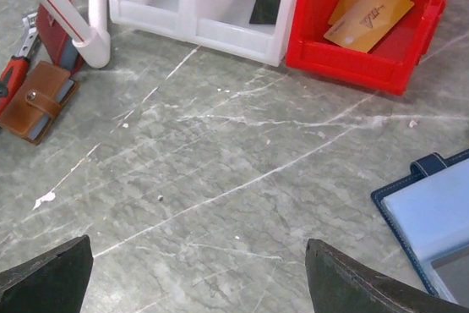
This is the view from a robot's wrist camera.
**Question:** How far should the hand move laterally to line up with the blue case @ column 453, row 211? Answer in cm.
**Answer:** 20.8 centimeters right

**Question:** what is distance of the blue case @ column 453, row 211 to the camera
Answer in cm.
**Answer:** Approximately 30.4 centimeters

